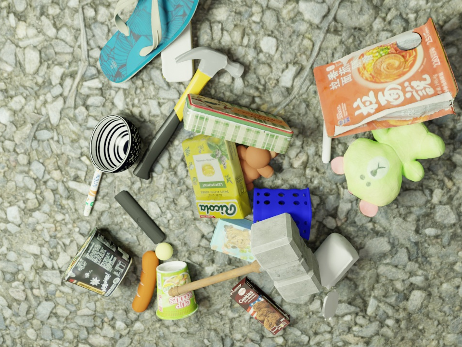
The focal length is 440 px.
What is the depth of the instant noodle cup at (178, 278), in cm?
101.2
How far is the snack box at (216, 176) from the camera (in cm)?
91.7
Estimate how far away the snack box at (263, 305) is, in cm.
102.5
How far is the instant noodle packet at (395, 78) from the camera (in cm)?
80.5
